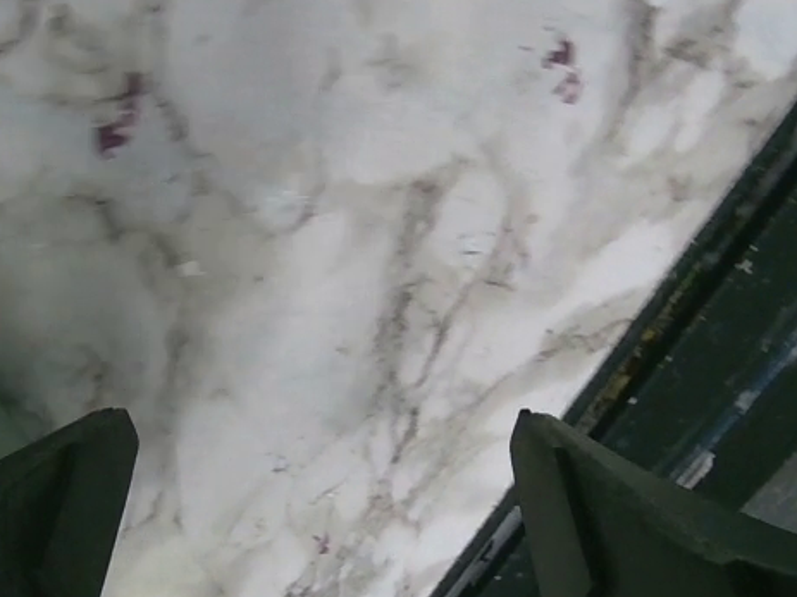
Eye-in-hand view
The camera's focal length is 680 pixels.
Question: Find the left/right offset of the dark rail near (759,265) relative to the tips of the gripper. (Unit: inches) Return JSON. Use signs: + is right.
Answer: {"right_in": 7.0}

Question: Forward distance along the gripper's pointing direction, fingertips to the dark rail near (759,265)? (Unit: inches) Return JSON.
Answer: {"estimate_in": 4.8}

